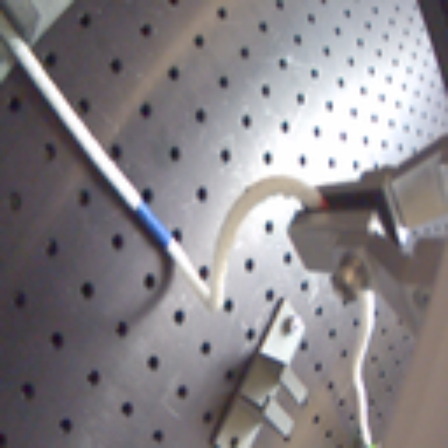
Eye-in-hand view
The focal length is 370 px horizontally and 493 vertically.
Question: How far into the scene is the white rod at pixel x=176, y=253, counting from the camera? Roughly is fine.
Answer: about 20 cm

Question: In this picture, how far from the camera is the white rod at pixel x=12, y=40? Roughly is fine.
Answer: about 14 cm

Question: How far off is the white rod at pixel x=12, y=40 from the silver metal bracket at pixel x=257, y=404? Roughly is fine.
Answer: about 20 cm

